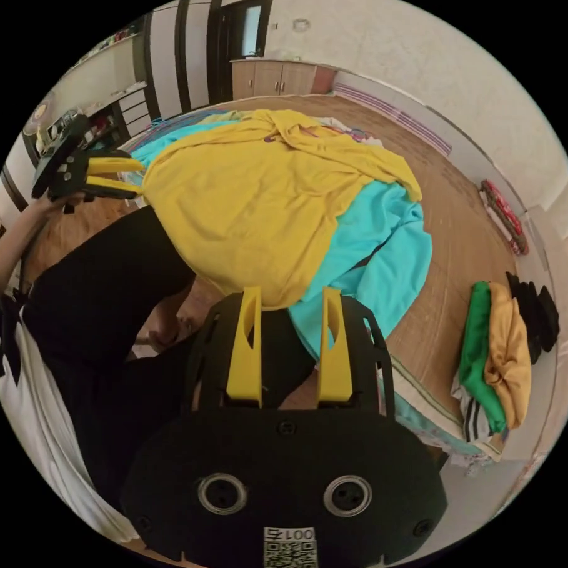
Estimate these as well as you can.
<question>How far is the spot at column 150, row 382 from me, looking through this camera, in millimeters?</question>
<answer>It's 131 millimeters away.</answer>
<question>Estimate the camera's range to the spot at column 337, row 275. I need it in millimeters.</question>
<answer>It's roughly 236 millimeters from the lens.</answer>
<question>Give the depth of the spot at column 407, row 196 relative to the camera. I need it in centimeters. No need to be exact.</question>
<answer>About 35 centimeters from the camera.</answer>
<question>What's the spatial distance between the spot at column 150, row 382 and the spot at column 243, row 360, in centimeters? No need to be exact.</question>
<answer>They're about 15 centimeters apart.</answer>
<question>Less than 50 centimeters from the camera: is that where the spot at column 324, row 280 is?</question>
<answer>yep</answer>
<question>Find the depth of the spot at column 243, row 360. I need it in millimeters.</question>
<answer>I'd estimate 69 millimeters.</answer>
